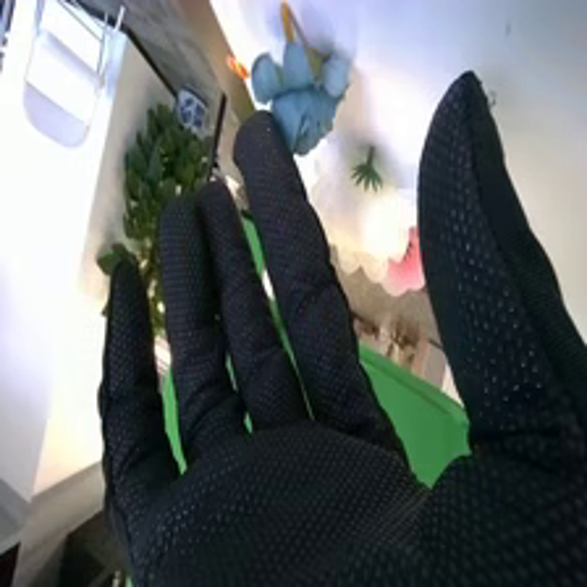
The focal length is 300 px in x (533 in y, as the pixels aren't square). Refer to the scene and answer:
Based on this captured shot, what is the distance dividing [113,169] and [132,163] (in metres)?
0.158

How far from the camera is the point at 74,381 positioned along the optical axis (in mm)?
2623

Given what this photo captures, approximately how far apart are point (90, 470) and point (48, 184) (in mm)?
1563

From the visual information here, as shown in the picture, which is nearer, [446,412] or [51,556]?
[446,412]

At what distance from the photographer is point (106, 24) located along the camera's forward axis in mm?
2528

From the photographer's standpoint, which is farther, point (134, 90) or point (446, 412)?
point (134, 90)

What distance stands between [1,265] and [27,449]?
2.974ft

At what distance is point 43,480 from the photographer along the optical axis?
2.529m

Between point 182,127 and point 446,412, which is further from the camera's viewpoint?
point 182,127

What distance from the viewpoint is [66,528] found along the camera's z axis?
279.9cm

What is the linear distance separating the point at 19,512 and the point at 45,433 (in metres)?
0.419

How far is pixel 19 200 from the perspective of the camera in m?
2.490

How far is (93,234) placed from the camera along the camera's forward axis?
2563 millimetres

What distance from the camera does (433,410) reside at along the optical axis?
2.852 ft

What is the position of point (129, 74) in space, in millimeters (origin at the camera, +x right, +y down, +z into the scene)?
(-1489, -1092, 2631)

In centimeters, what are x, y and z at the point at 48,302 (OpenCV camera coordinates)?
(-211.0, 5.4, 250.1)

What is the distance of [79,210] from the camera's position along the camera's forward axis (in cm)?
251.3
